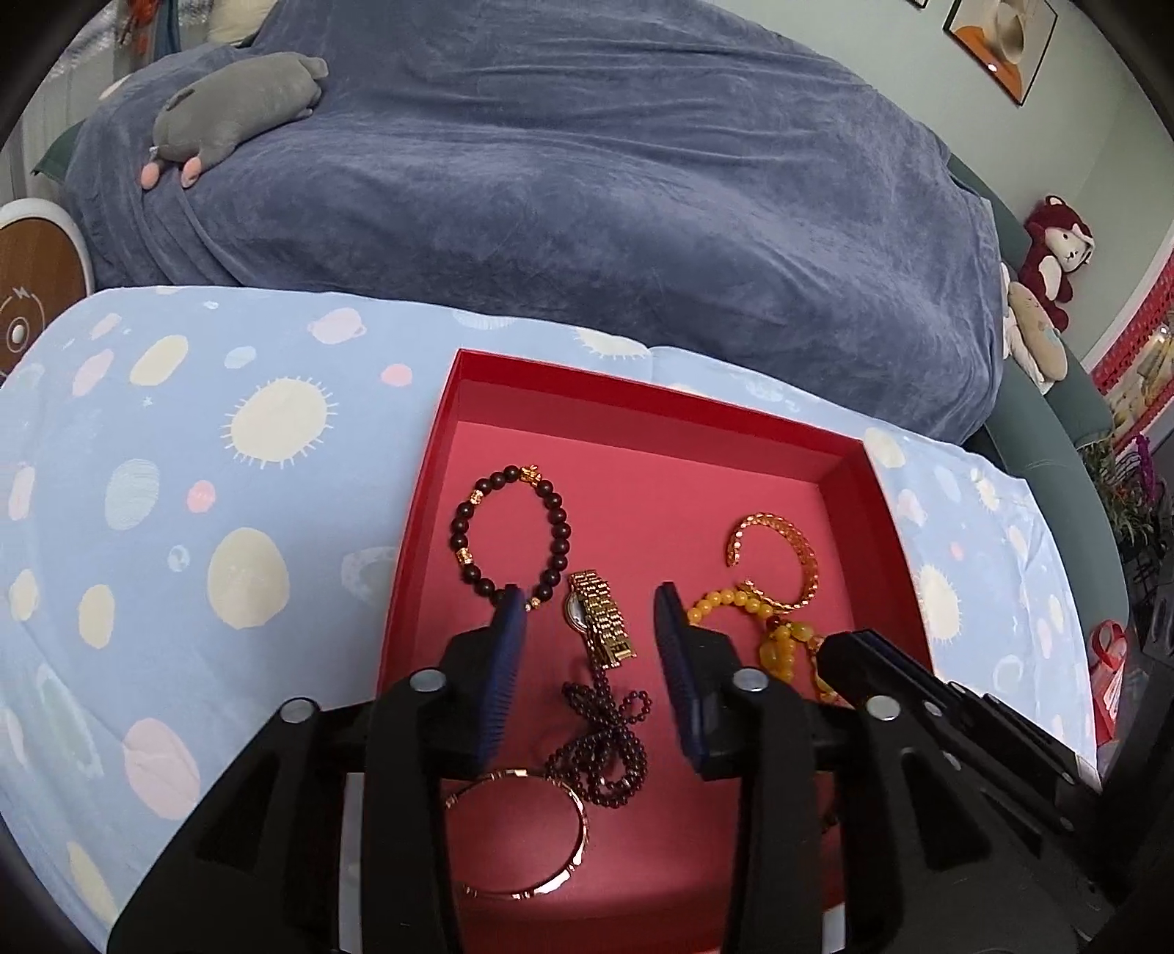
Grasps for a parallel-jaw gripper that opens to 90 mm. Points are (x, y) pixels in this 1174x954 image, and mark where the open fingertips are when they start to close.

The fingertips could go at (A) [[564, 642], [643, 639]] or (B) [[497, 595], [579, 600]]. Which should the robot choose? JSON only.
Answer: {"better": "A", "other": "finger_hits_object"}

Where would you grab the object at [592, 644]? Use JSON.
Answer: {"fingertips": [[522, 669], [655, 640]]}

